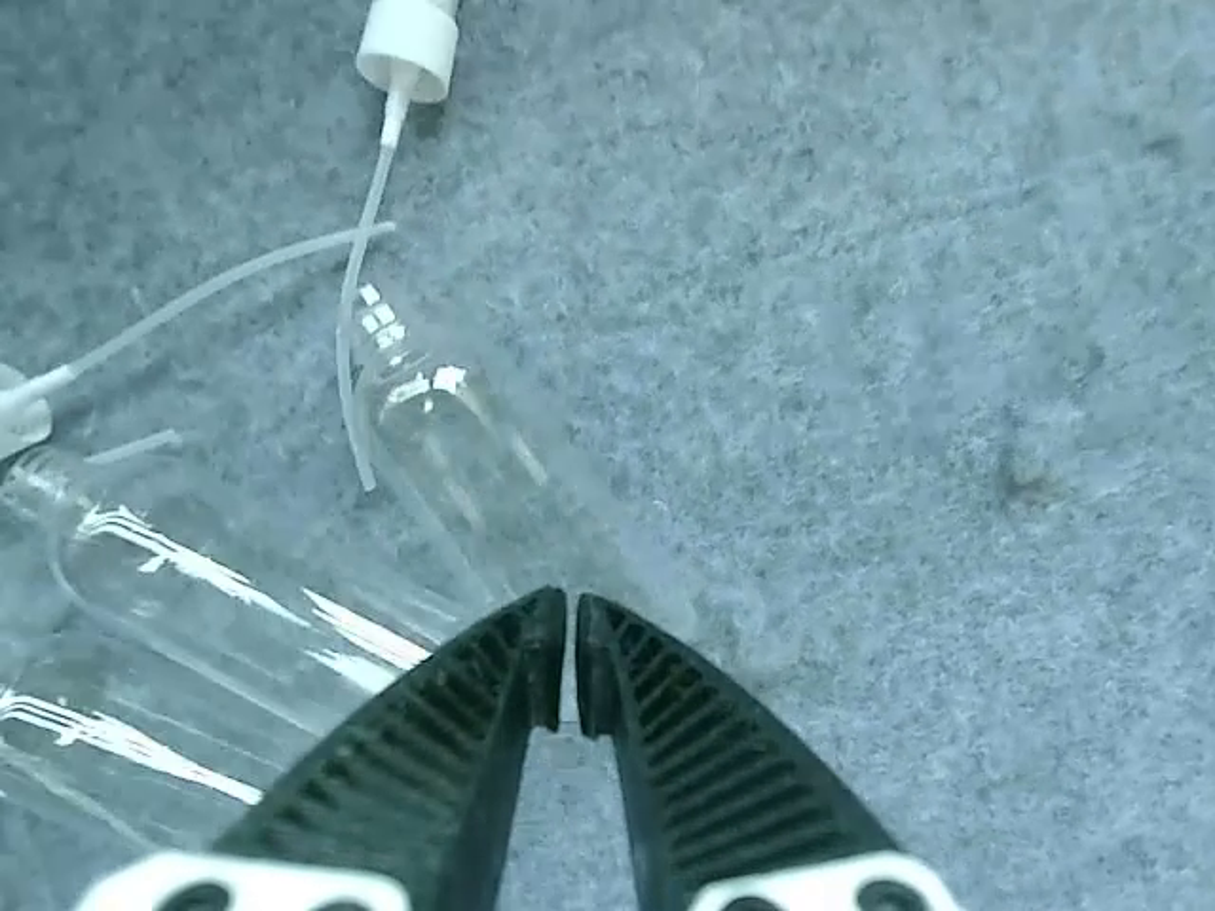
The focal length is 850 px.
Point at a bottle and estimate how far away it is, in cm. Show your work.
Pixel: (462, 445)
Edge pixels: (437, 534), (562, 435)
Size in pixels = √((562 - 437)² + (534 - 435)²) = 159 px
Real size ≈ 4.2 cm
Distance = focal length × real size / size in pixels = 850 × 4.2 / 159 = 22.5 cm
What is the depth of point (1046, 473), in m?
0.226
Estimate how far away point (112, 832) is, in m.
0.229
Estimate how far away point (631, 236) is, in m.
0.228
